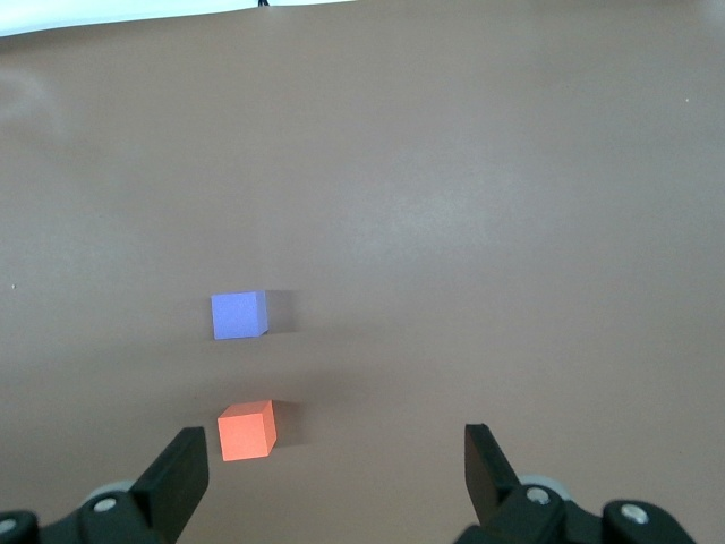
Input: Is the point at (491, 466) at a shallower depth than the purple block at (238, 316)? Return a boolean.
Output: true
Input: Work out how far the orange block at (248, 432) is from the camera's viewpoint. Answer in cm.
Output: It's 59.1 centimeters away.
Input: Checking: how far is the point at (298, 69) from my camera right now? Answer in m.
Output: Approximately 0.629 meters.
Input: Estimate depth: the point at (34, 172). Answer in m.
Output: That's 0.633 meters.
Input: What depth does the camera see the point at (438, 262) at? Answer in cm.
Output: Roughly 64.1 centimeters.
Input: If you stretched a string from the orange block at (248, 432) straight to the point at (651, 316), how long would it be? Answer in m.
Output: 0.604 meters
